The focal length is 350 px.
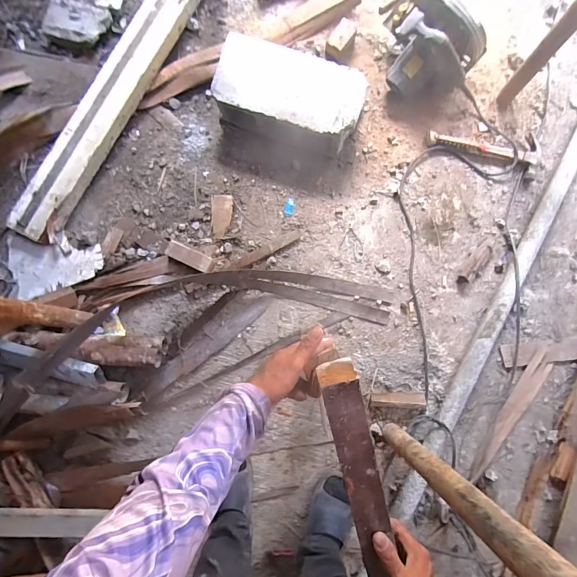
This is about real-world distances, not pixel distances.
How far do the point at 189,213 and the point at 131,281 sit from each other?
245mm

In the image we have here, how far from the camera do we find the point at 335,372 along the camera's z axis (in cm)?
40.9

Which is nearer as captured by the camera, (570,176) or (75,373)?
(75,373)

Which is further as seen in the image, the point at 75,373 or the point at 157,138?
the point at 157,138

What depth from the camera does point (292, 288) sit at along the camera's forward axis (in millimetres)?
971

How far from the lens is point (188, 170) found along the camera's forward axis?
1.02 meters

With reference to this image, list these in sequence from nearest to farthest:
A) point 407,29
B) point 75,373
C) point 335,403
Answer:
point 335,403, point 75,373, point 407,29

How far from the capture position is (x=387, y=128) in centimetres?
102.5

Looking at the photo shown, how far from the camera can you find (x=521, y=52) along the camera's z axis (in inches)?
39.89

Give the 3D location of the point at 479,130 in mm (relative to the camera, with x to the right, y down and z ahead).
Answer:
(546, -450, 1007)

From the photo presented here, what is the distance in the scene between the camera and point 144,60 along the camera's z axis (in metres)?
1.00

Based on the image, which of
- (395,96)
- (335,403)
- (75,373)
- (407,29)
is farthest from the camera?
(395,96)

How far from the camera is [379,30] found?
3.421ft

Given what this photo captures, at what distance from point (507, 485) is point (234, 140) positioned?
117.0cm

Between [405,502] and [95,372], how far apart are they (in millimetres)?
784

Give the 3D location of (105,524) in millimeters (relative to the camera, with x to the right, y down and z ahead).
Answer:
(-139, 180, 269)

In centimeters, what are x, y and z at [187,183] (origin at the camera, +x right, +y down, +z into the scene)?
(-28.9, -30.0, 101.2)

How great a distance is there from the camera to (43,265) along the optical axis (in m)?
0.96

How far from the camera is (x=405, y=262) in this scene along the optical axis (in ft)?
3.19

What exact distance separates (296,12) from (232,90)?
0.34 m

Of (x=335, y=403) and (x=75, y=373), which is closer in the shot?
(x=335, y=403)

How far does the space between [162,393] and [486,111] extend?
1201 mm

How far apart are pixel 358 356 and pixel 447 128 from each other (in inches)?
27.39
